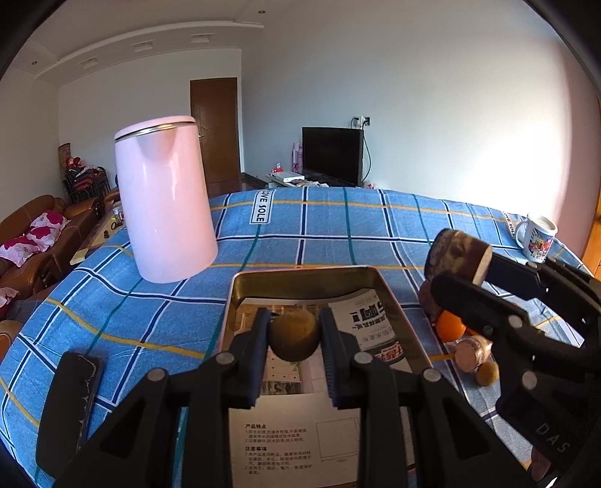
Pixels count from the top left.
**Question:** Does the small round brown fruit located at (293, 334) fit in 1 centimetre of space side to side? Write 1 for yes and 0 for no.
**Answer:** 0

